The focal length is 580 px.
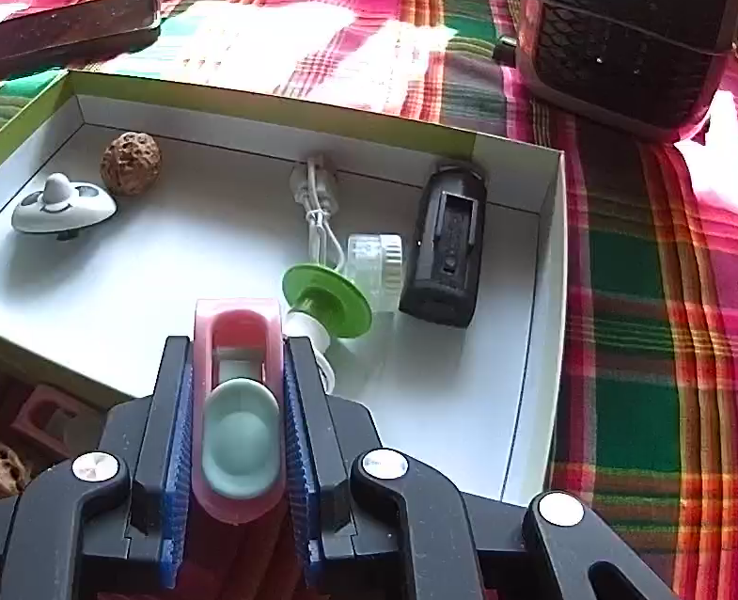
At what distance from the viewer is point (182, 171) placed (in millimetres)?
251

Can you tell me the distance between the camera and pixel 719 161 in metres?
0.288

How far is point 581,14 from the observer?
0.814ft

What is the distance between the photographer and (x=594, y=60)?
0.261 meters

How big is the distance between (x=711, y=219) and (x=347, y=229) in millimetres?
188

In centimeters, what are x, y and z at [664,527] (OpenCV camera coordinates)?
(10.5, 7.9, 17.0)

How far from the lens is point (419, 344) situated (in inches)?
8.13

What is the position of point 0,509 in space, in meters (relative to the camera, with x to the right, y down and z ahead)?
(-0.051, 0.033, 0.068)

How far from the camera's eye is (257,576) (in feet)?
0.513

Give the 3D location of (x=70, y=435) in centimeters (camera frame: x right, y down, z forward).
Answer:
(-8.6, 4.3, 15.3)

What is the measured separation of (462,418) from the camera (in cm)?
19.1

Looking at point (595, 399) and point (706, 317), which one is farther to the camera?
point (706, 317)

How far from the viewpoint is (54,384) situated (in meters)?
0.162

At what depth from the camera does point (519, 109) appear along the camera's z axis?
0.968 feet

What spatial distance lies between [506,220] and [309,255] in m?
0.086

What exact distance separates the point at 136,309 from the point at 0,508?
144 mm

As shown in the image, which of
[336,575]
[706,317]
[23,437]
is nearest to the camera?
[336,575]

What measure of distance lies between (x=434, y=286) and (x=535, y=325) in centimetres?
4.3

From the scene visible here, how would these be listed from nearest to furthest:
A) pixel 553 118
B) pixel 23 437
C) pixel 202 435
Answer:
pixel 202 435 → pixel 23 437 → pixel 553 118

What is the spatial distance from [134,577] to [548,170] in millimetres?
212

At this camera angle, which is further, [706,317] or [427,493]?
[706,317]

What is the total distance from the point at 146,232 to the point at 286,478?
0.158 metres
